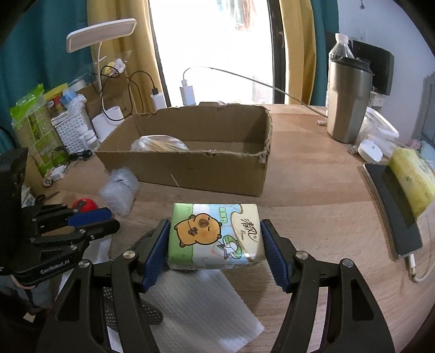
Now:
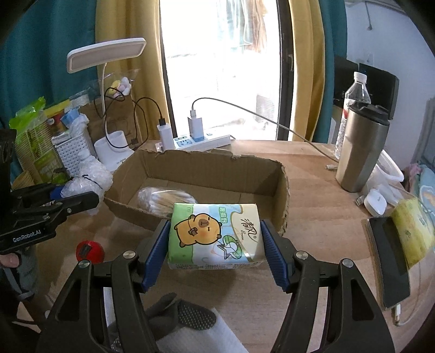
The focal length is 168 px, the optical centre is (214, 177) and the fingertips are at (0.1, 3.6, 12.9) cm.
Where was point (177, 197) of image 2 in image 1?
[168, 143]
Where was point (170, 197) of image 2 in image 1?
[161, 144]
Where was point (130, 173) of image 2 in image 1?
[125, 136]
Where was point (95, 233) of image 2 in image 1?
[91, 192]
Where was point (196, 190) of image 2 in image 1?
[188, 143]
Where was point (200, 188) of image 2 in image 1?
[191, 141]
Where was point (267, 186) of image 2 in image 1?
[255, 133]
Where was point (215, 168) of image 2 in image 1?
[203, 119]
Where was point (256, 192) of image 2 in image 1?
[246, 140]
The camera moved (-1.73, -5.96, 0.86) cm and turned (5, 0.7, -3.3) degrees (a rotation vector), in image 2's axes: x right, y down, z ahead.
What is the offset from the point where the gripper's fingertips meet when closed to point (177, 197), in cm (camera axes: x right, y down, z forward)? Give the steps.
In image 1: (168, 143)
Lens distortion: small
Corrected for the turn = (168, 143) rotated by (-5, -0.7, 3.3) degrees = (168, 155)
Disparity in y = 155 - 197 = -42 px
Pixels from centre = 155 - 177 = -22 px
Depth = (focal length * move down - pixels from centre * move ahead) / disparity = (168 * (-5.96) - (-22) * 0.86) / (-42) = (-1001.28 - (-18.92)) / (-42) = -982.36 / (-42) = 23.4 cm
Right of the camera = (x - centre x) * depth / focal length = (177 - 214) * 23.4 / 168 = -5.2 cm
Down from the camera = (y - centre y) * depth / focal length = (197 - 177) * 23.4 / 168 = 2.8 cm
Offset = (right, down, depth) - fingertips = (-5.2, 2.8, 23.4) - (0.1, 3.6, 12.9) = (-5.3, -0.8, 10.5) cm
If I closed now, would that point be between the fingertips? no
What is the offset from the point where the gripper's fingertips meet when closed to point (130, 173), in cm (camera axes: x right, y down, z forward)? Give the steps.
In image 1: (125, 136)
Lens distortion: too large to triangulate
Depth by eye: about 28.3 cm
Right of the camera: about -15.6 cm
Down from the camera: about -0.7 cm
Offset = (right, down, depth) - fingertips = (-15.6, -0.7, 28.3) - (0.1, 3.6, 12.9) = (-15.7, -4.3, 15.4) cm
If I closed now, would that point be between the fingertips? no
